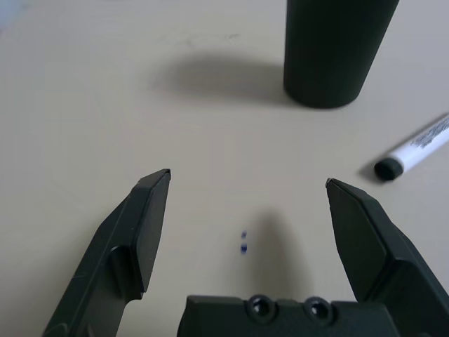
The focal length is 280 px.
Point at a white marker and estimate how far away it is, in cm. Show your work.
Position in the image: (404, 157)
Endpoints: (410, 140), (422, 159)
Span in pixels = √((422 − 410)² + (159 − 140)²) = 22 px
True span ≈ 1.5 cm
Distance from the camera = focal length × true span ÷ span in pixels = 280 × 1.5 ÷ 22 = 19.1 cm
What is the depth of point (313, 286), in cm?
15.5
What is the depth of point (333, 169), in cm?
20.0
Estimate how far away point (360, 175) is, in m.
0.193
